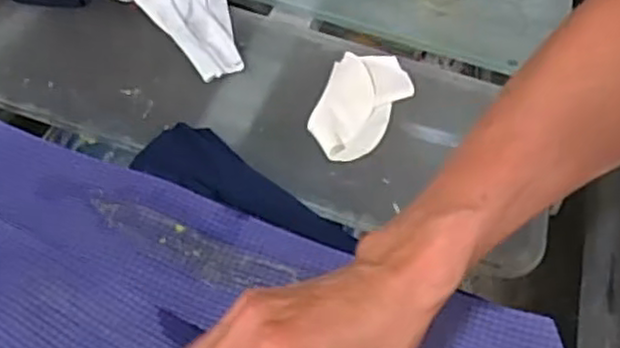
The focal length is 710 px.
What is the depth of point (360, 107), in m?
0.541
